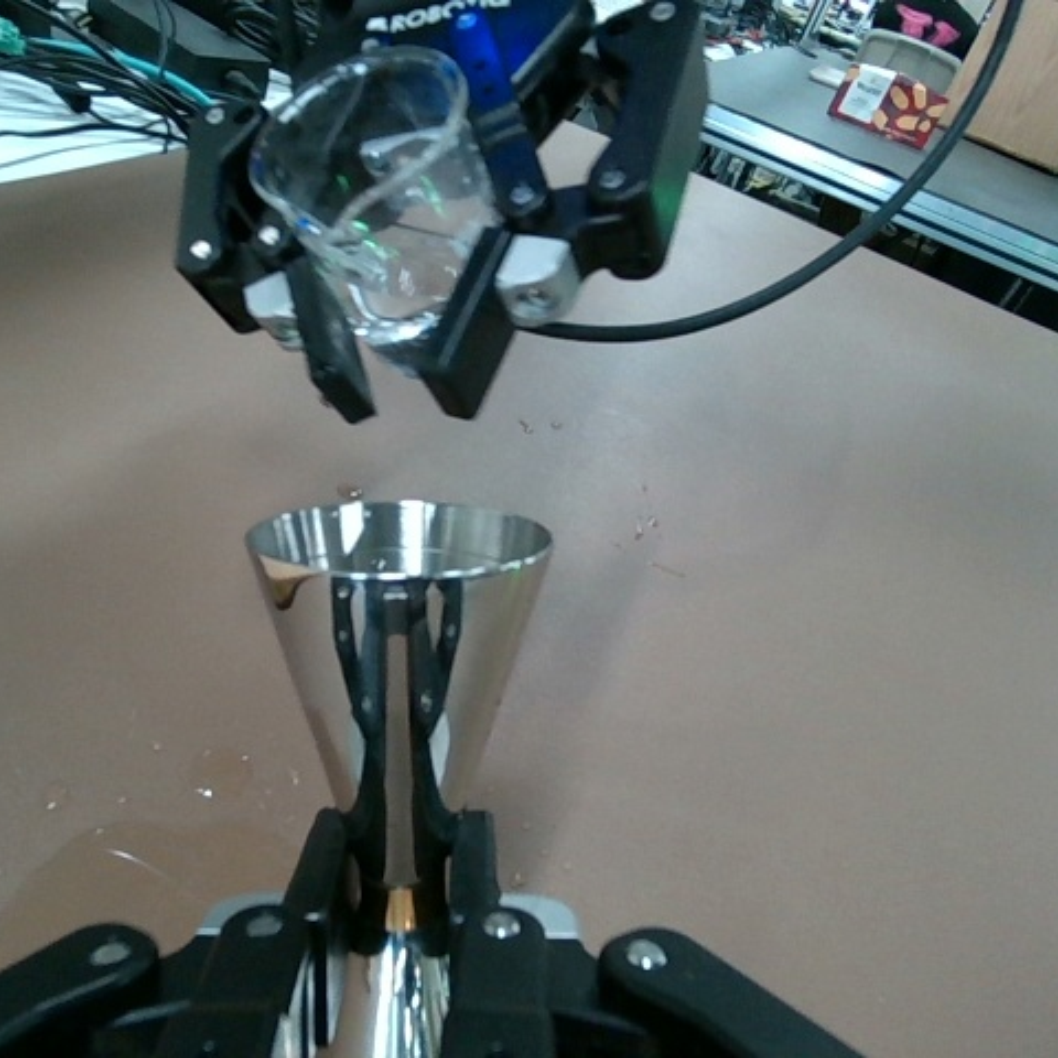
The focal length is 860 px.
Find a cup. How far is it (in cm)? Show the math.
Pixel: (369, 164)
Edges: (319, 75), (459, 276)
Size in the image = √((459 − 319)² + (276 − 75)²) = 245 px
Real size ≈ 5.5 cm
Depth = focal length × real size ÷ size in the image = 860 × 5.5 ÷ 245 = 19.3 cm
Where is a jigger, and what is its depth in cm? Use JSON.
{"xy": [397, 600], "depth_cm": 10.9}
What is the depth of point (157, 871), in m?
0.23
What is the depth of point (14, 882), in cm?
21.2
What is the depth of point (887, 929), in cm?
27.3
